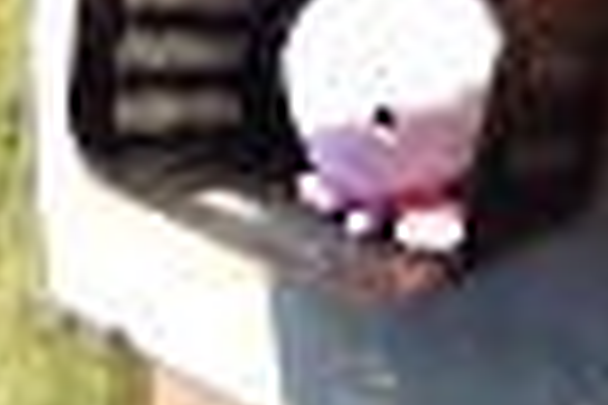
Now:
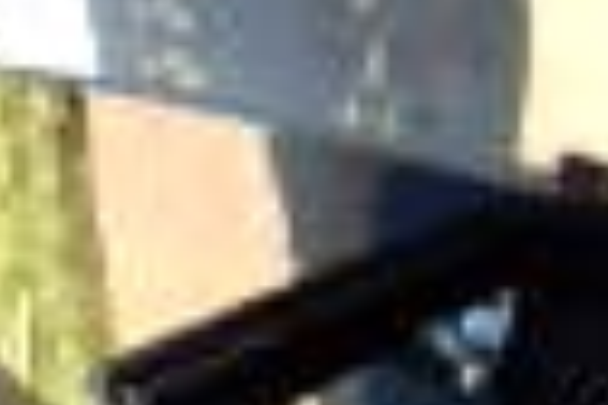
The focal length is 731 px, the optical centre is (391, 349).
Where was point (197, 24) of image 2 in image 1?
out of view
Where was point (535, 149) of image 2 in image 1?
out of view
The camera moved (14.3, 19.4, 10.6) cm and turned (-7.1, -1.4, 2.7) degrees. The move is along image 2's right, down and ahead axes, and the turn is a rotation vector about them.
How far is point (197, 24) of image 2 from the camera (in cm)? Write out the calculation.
Match in image 1: out of view, so can't triangulate
Estimated depth ≈ 40.9 cm
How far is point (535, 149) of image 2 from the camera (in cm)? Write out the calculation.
Match in image 1: out of view, so can't triangulate
Estimated depth ≈ 31.1 cm
